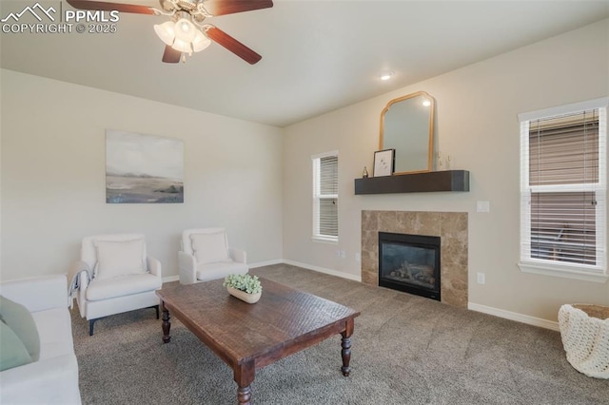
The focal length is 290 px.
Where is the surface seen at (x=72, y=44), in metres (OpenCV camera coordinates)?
(-2.24, -1.53, 2.78)

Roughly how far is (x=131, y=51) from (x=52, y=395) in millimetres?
3019

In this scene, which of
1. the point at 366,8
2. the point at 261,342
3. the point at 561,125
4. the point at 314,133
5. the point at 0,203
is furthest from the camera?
the point at 314,133

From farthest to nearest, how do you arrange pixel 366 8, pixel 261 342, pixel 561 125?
pixel 561 125
pixel 366 8
pixel 261 342

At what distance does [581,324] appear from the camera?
2.16 meters

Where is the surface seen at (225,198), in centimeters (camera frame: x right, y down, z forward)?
(-141, -8, 511)

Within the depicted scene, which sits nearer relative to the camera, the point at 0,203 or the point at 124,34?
the point at 124,34

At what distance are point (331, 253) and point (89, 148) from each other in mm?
3836

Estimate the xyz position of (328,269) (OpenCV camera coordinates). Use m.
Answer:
(0.42, 1.15, 4.93)

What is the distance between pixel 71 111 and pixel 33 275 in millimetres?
2082

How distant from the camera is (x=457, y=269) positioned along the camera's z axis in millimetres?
3414

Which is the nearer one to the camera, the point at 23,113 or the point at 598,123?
the point at 598,123

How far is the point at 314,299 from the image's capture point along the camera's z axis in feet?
7.61

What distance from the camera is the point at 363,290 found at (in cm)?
400

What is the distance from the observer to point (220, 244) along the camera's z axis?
3.95 m

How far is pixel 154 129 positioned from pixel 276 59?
2386 millimetres

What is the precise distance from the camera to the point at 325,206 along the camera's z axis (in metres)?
5.13

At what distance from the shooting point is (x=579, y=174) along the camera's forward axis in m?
2.65

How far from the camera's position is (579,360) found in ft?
6.97

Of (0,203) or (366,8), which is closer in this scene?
(366,8)

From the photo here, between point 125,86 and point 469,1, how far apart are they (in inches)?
156

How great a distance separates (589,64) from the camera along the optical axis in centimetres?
259

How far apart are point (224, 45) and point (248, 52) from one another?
191mm
